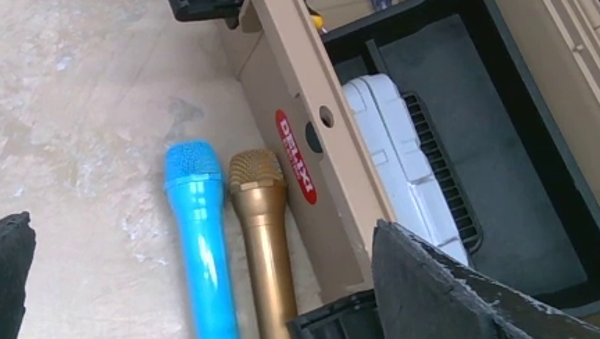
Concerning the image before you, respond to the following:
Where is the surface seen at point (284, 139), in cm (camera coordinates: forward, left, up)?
(48.1, 1.4, 2.4)

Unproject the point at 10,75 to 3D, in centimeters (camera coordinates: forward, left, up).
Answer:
(47.4, 24.4, 7.8)

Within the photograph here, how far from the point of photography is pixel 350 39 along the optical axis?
1.677ft

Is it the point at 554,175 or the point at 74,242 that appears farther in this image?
the point at 554,175

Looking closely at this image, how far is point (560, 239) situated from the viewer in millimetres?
512

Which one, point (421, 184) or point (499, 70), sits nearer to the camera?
point (421, 184)

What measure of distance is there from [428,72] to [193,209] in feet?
0.794

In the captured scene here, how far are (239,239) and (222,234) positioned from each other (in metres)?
0.032

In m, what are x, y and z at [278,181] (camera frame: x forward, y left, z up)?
(0.484, 0.019, -0.009)

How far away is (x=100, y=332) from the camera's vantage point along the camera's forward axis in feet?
1.461

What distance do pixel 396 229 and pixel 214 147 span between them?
0.395 meters

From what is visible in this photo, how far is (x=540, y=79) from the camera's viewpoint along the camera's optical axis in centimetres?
49.2

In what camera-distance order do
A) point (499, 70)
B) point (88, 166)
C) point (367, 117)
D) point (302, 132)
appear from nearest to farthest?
point (367, 117) → point (302, 132) → point (88, 166) → point (499, 70)

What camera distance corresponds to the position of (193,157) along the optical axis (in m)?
0.460

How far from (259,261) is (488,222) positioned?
19.5 cm

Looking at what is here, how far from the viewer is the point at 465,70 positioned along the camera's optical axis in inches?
21.15

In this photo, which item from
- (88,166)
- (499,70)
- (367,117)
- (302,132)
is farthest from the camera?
(499,70)

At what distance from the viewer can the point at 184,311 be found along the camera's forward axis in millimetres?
471

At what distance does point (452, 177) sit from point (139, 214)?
0.834ft

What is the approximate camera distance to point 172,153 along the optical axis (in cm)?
46.7

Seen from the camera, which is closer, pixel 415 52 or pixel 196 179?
pixel 196 179

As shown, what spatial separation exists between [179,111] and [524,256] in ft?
1.023

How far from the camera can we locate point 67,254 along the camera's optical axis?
0.452 m
